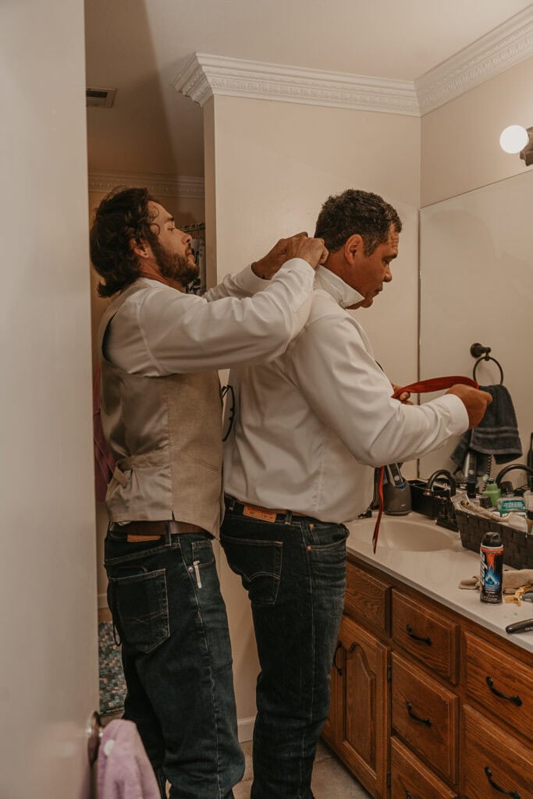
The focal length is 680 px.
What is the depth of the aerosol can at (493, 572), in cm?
169.0
